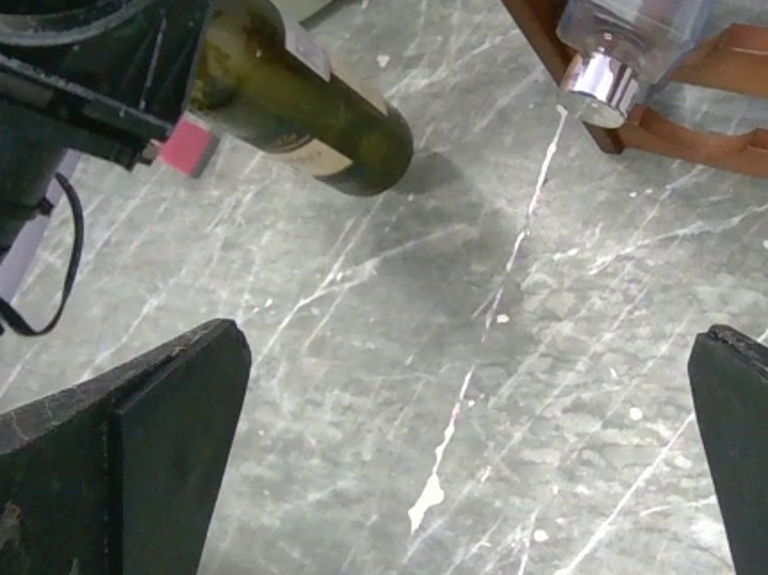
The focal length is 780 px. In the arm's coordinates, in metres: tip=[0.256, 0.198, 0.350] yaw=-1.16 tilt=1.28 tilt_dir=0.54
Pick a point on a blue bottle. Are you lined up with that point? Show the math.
Blue bottle: at (642, 0)
Spot straight below the gripper: (724, 488)
Offset right in the picture ≈ 0.013 m (as if seen from straight overhead; perspective puts the point's pixel left of the landing spot)
Offset up in the picture ≈ 0.188 m
Picture right, in the arm's axes = (cos(yaw), sin(yaw)) = (cos(-1.16), sin(-1.16)) = (0.399, -0.917)
Picture up, in the arm's axes = (-sin(yaw), cos(yaw)) = (0.917, 0.399)
Move = offset right × picture right + offset up × picture up = 0.013 × (0.399, -0.917) + 0.188 × (0.917, 0.399) = (0.178, 0.063) m
Goal = tip + move = (0.256, 0.198) + (0.178, 0.063) = (0.434, 0.261) m
Length of the move = √(0.178² + 0.063²) = 0.189 m
Lined up (within 0.02 m)? 0.189 ≥ 0.02, so no
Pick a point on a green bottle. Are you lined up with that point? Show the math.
Green bottle: at (269, 91)
Spot straight below the gripper: (724, 488)
Offset right in the picture ≈ -0.200 m
Offset up in the picture ≈ 0.205 m
Picture right, in the arm's axes = (cos(yaw), sin(yaw)) = (cos(-1.16), sin(-1.16)) = (0.399, -0.917)
Picture up, in the arm's axes = (-sin(yaw), cos(yaw)) = (0.917, 0.399)
Move = offset right × picture right + offset up × picture up = -0.200 × (0.399, -0.917) + 0.205 × (0.917, 0.399) = (0.108, 0.265) m
Goal = tip + move = (0.256, 0.198) + (0.108, 0.265) = (0.364, 0.463) m
Length of the move = √(0.108² + 0.265²) = 0.286 m
Lined up (within 0.02 m)? 0.286 ≥ 0.02, so no
